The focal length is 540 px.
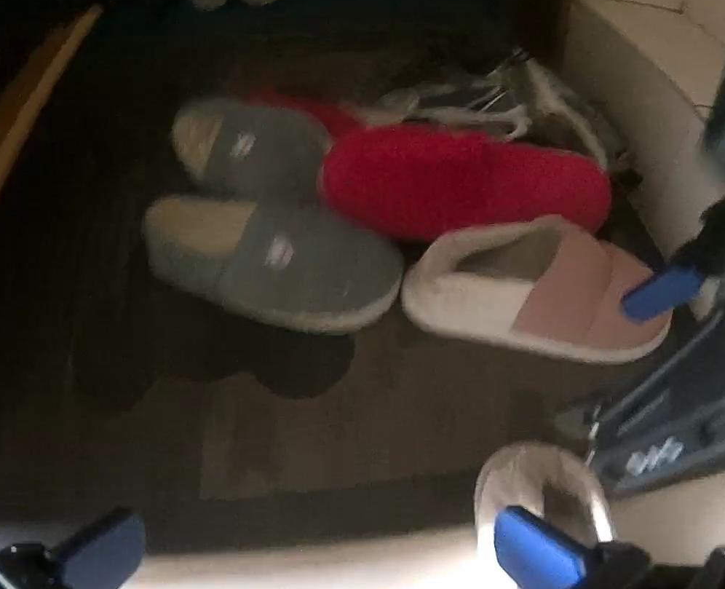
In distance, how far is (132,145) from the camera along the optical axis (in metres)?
0.710

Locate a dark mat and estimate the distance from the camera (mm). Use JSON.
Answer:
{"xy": [31, 394], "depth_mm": 464}

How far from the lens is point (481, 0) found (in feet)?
2.868

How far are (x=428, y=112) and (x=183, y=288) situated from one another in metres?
0.345

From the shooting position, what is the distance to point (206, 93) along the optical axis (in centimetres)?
79.3

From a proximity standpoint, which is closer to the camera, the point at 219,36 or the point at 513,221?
the point at 513,221

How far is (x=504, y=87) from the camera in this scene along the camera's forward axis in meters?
0.588

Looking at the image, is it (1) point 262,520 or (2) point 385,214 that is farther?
(2) point 385,214

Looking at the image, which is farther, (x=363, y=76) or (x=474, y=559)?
(x=363, y=76)

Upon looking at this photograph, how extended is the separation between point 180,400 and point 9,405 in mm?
192

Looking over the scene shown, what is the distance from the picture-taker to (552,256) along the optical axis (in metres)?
0.447

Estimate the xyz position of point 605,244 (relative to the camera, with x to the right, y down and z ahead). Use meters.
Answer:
(0.231, -0.054, 0.482)

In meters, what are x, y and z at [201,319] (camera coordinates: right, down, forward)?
(-0.155, 0.022, 0.513)

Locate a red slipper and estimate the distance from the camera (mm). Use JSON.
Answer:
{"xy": [467, 183], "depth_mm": 462}

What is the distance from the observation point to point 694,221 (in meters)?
0.509

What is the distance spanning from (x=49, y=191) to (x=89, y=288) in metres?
0.225

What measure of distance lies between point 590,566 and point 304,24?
3.146 ft

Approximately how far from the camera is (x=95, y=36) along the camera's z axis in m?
0.799

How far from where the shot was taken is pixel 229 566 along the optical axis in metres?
0.368
